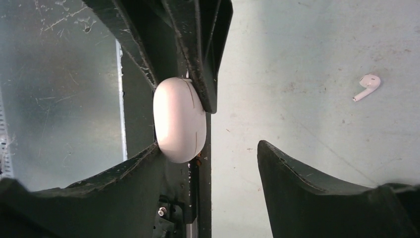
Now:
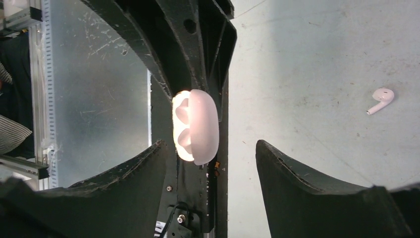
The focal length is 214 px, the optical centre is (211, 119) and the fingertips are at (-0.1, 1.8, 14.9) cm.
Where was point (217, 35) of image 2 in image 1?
[213, 8]
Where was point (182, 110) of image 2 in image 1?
[169, 101]
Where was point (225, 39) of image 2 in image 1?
[220, 13]
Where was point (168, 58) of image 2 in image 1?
[148, 35]
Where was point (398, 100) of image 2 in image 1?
[382, 87]
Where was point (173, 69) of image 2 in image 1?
[155, 50]
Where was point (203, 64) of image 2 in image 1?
[199, 43]
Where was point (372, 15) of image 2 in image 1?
out of view
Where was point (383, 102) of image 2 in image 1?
[370, 89]
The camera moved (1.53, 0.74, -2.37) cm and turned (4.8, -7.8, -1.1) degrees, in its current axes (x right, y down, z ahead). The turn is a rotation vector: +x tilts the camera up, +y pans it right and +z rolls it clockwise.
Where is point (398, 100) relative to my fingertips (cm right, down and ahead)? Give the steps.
Match in image 1: (382, 87)
Lens distortion: small
With the camera's turn undone = (382, 87) rotated by (-4.8, 7.8, 1.1) degrees = (434, 106)
Disparity in x = 434 - 398 = 36 px
Pixels from centre = 434 - 211 = 223 px
Depth = (focal length × move right - pixels from centre × move ahead) / disparity = (214 × 1.53 - 223 × (-2.37)) / 36 = (327.42 - (-528.51)) / 36 = 855.93 / 36 = 23.8 cm
Right of the camera ≈ 21.1 cm
Down from the camera ≈ -2.1 cm
Offset = (right, down, depth) - fingertips = (21.1, -2.1, 23.8) - (-0.1, 1.8, 14.9) = (21.2, -3.9, 8.9) cm
Would closing now pinch that exact spot? no
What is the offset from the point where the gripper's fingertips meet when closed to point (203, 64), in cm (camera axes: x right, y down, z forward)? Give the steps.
Match in image 1: (199, 43)
Lens distortion: small
With the camera's turn undone = (199, 43) rotated by (-4.8, 7.8, 1.1) degrees = (229, 63)
Disparity in x = 229 - 203 = 26 px
Pixels from centre = 229 - 211 = 18 px
Depth = (focal length × move right - pixels from centre × move ahead) / disparity = (214 × 1.53 - 18 × (-2.37)) / 26 = (327.42 - (-42.66)) / 26 = 370.08 / 26 = 14.2 cm
Right of the camera = (x - centre x) × depth / focal length = (203 - 211) × 14.2 / 214 = -0.5 cm
Down from the camera = (y - centre y) × depth / focal length = (64 - 119) × 14.2 / 214 = -3.6 cm
Offset = (right, down, depth) - fingertips = (-0.5, -3.6, 14.2) - (-0.1, 1.8, 14.9) = (-0.4, -5.4, -0.7) cm
Would closing now pinch that exact spot? no
